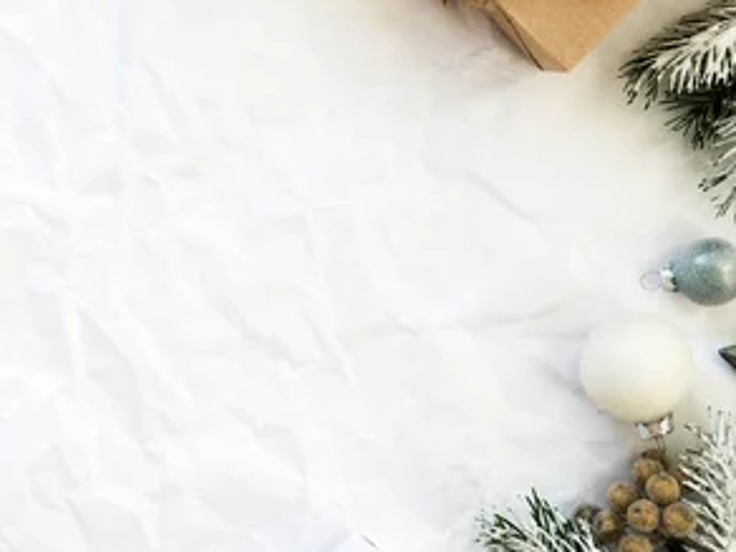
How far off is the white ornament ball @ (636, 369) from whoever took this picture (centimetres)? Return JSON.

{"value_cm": 109.6}

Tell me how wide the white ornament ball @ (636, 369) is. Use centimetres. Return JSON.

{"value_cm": 5.5}

